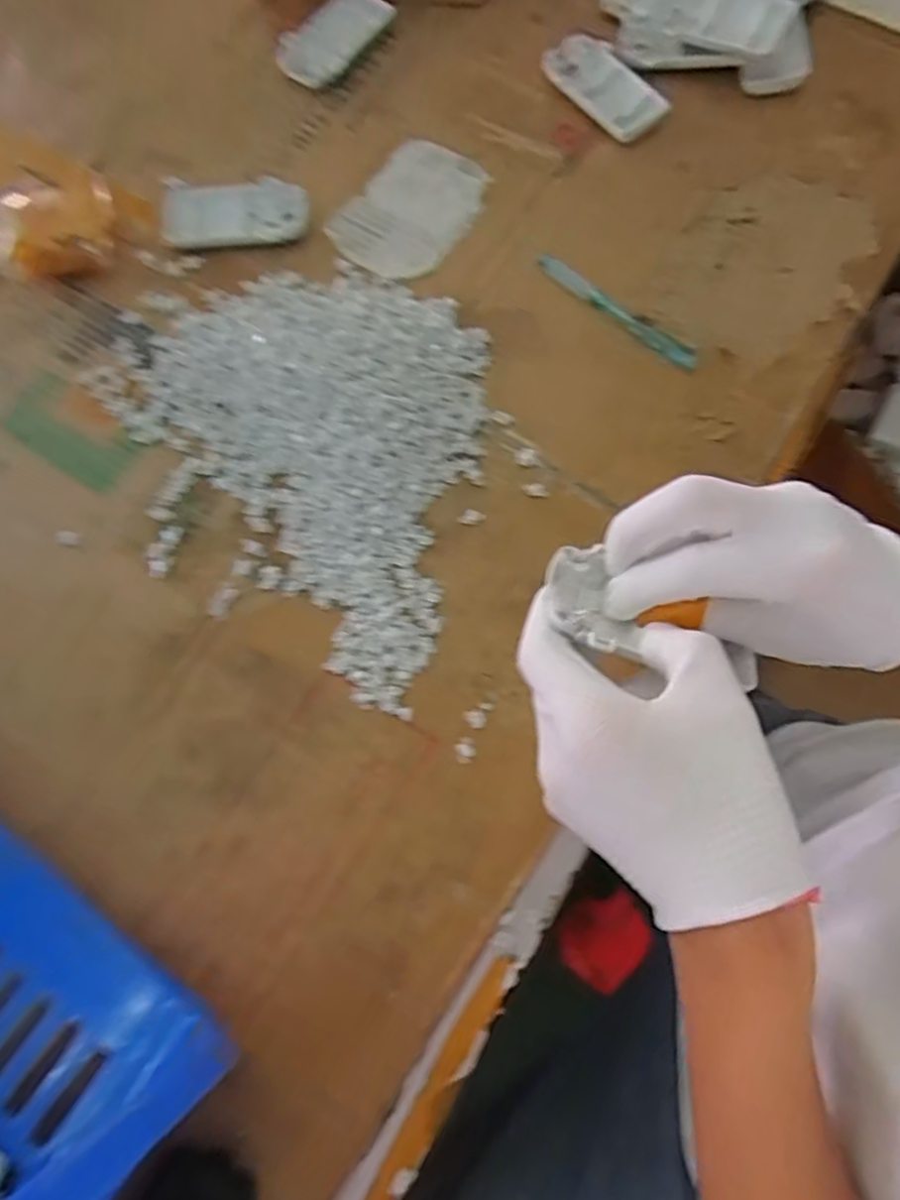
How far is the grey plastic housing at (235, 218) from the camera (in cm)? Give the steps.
Opposite edges: (161, 219), (310, 208)
Physical size ≈ 10.7 cm
Apparent size = √((310 - 161)² + (219 - 208)²) = 149 px
Focal length ≈ 710 px
Distance = focal length · physical size / apparent size = 710 · 10.7 / 149 = 51.0 cm
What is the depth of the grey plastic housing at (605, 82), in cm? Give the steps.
Opposite edges: (558, 44), (650, 130)
Physical size ≈ 9.5 cm
Apparent size = √((650 - 558)² + (130 - 44)²) = 126 px
Distance = focal length · physical size / apparent size = 710 · 9.5 / 126 = 53.5 cm
